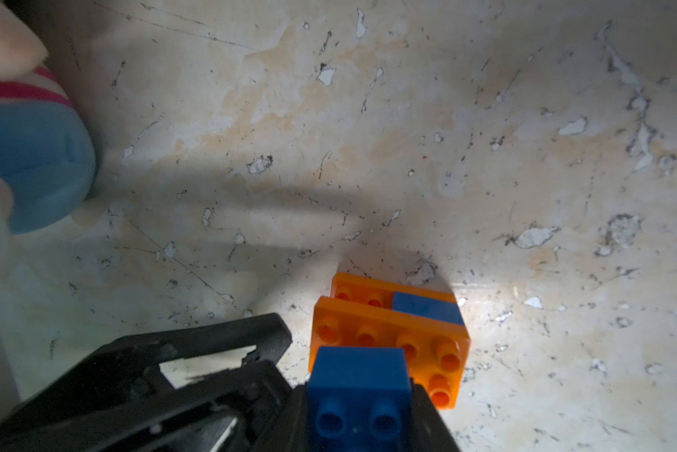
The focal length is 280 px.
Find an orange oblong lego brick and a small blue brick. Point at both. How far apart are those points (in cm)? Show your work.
Orange oblong lego brick: pixel (348, 324), depth ≈ 11.1 cm
Small blue brick: pixel (359, 383), depth ≈ 8.0 cm
Offset in the image plane ≈ 0.8 cm
Depth offset = 11.1 - 8.0 = 3.1 cm
Distance = √(offset in the image plane² + depth offset²) = √(0.8² + 3.1²) = 3.2 cm
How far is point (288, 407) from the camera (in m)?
0.082
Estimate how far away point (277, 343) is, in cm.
12.6
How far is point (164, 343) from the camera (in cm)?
11.2
